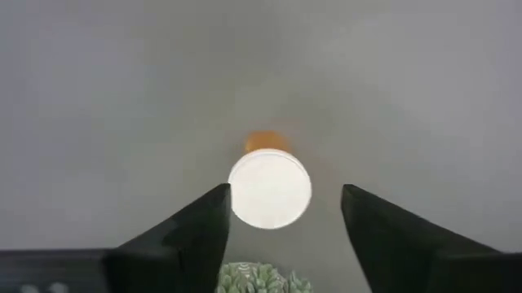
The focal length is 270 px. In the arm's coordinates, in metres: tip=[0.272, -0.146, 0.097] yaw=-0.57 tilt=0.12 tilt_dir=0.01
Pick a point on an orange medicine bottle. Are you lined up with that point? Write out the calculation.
Orange medicine bottle: at (269, 189)
Going straight down, the gripper lands at: (277, 170)
Offset right in the image ≈ -0.004 m
Offset up in the image ≈ -0.010 m
Image right, in the arm's axes = (cos(yaw), sin(yaw)) = (cos(-0.57), sin(-0.57)) = (0.842, -0.540)
Image up, in the arm's axes = (-sin(yaw), cos(yaw)) = (0.540, 0.842)
Move = offset right × image right + offset up × image up = -0.004 × (0.842, -0.540) + (-0.010) × (0.540, 0.842) = (-0.009, -0.006) m
Target = tip + move = (0.272, -0.146) + (-0.009, -0.006) = (0.263, -0.152) m
Distance to move = √((-0.009)² + (-0.006)²) = 0.011 m
Lined up (within 0.02 m)? 0.011 < 0.02, so yes
